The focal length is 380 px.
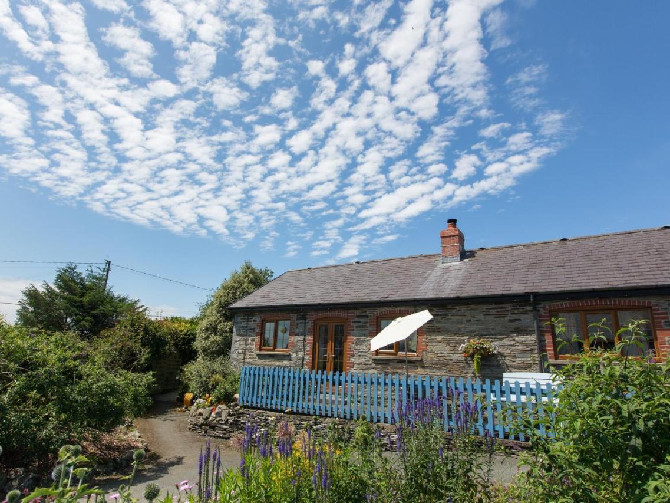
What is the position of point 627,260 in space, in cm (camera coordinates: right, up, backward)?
(791, -25, -1045)

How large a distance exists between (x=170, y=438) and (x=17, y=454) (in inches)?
163

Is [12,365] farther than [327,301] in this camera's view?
No

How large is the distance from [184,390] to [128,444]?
7.48 meters

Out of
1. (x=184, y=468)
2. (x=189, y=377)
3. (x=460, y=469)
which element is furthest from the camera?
(x=189, y=377)

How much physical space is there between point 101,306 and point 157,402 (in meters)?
6.77

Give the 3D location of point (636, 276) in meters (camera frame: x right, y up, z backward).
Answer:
(7.38, -0.62, -9.49)

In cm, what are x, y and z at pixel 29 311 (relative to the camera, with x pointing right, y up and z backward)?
(-1479, -290, -1840)

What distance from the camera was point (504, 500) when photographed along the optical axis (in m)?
4.06

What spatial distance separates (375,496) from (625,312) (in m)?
9.02

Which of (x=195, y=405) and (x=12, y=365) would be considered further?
(x=195, y=405)

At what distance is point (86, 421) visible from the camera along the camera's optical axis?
683cm

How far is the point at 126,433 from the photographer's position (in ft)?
30.8

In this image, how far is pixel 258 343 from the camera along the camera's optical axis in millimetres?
14611

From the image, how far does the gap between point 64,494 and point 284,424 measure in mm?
3799

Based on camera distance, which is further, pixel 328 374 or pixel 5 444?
pixel 328 374

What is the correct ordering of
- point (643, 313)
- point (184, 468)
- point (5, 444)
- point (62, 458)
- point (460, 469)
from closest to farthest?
point (62, 458)
point (460, 469)
point (5, 444)
point (184, 468)
point (643, 313)

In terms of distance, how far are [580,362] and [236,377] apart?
37.2 feet

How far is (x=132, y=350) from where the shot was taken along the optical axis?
14112 millimetres

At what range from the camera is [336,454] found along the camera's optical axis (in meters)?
4.42

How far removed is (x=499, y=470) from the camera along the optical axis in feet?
20.4

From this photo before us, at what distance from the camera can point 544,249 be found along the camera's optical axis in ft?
42.2

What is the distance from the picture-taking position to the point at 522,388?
7874 mm
